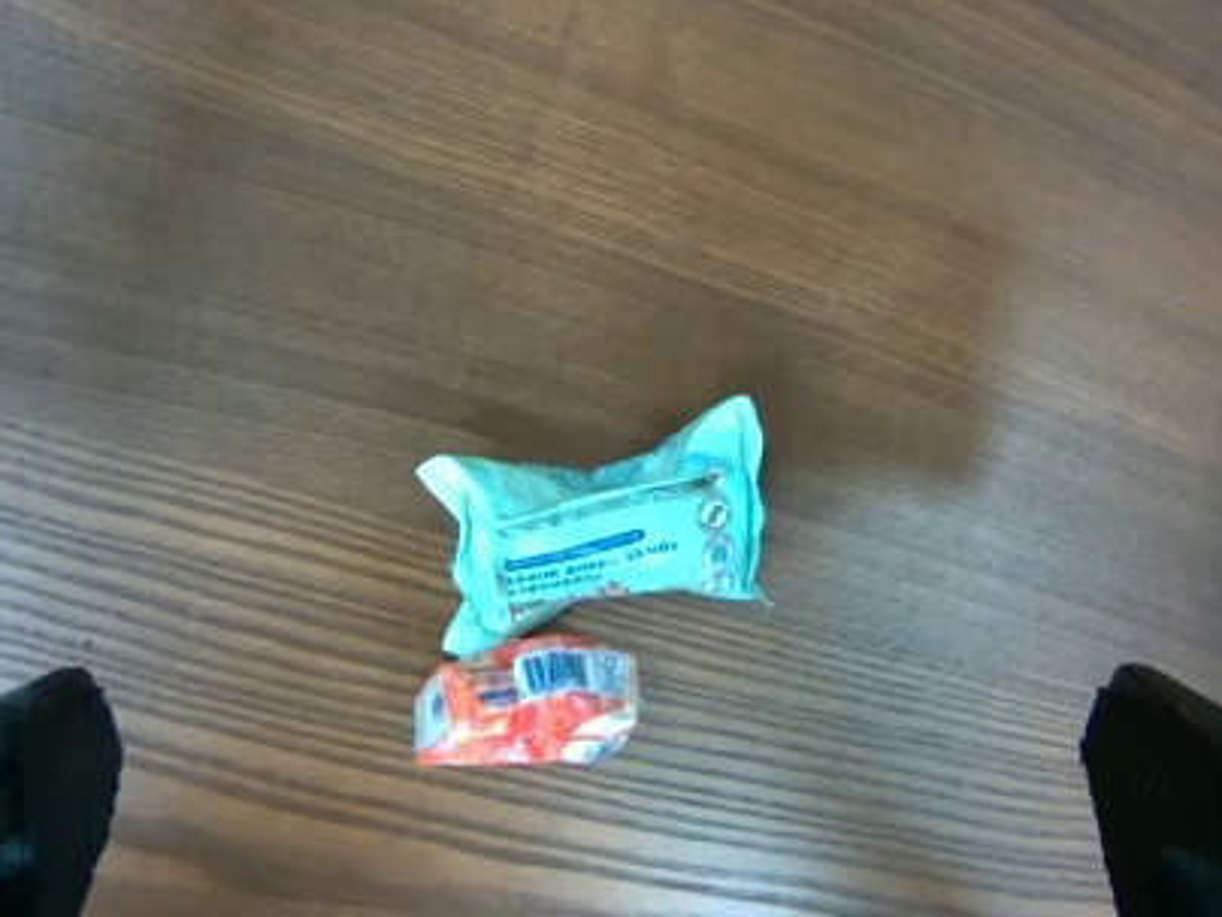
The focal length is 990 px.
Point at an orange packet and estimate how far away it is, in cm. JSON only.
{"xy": [527, 706], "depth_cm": 32.9}
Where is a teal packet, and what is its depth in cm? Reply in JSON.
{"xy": [606, 531], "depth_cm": 33.2}
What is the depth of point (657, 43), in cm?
36.4
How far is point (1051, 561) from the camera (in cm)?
44.0
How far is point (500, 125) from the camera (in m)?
0.351
